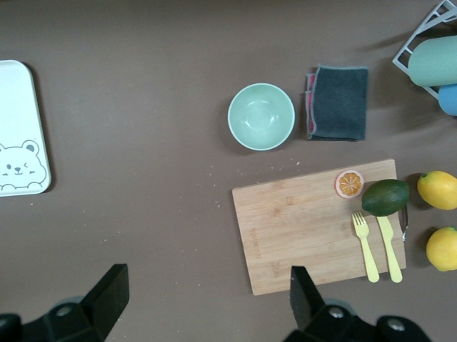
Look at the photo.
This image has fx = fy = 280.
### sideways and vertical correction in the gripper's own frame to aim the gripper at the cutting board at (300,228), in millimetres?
right: 157 mm / down: 101 mm

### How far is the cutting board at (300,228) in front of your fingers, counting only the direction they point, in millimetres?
390 mm

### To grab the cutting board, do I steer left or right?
right

